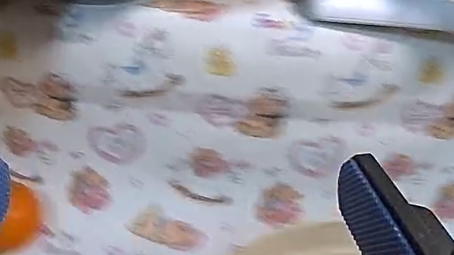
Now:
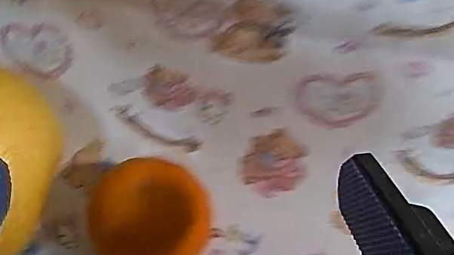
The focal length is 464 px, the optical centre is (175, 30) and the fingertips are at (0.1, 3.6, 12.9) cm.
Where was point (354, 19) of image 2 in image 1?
[104, 88]
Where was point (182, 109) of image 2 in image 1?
[29, 154]
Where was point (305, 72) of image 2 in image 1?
[90, 125]
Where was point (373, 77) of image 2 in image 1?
[133, 126]
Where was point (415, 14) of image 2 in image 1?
[139, 82]
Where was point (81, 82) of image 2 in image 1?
out of view
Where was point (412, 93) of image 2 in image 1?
[162, 136]
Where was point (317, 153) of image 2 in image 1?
[114, 183]
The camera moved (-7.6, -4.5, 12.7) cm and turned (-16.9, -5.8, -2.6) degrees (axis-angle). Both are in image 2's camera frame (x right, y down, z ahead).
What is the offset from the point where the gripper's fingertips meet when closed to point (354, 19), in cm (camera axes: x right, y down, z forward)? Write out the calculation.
In image 1: (104, 88)
Lens distortion: significant, but it mostly cancels in the depth
Corrected for the turn = (104, 88) rotated by (16.9, 5.8, 2.6) degrees = (152, -52)
Disparity in x = 152 - 354 = -202 px
Pixels from centre = 152 - 175 = -23 px
Depth = (focal length · move right - pixels from centre · move ahead) / disparity = (464 · (-7.6) - (-23) · 12.7) / (-202) = (-3526.4 - (-292.1)) / (-202) = -3234.3 / (-202) = 16.0 cm
Right of the camera ≈ 6.5 cm
Down from the camera ≈ -0.4 cm
From the fingertips = (right, down, depth) - fingertips = (6.5, -0.4, 16.0) - (0.1, 3.6, 12.9) = (6.4, -4.0, 3.1) cm
Between the fingers? no
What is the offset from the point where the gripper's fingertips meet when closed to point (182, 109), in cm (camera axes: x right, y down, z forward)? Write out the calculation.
In image 1: (29, 154)
Lens distortion: too large to triangulate
Depth by eye ≈ 20.1 cm
Right of the camera = (x - centre x) · depth / focal length = (182 - 175) · 20.1 / 464 = 0.3 cm
Down from the camera = (y - centre y) · depth / focal length = (109 - 30) · 20.1 / 464 = 3.4 cm
From the fingertips = (right, down, depth) - fingertips = (0.3, 3.4, 20.1) - (0.1, 3.6, 12.9) = (0.2, -0.2, 7.2) cm
Between the fingers? no
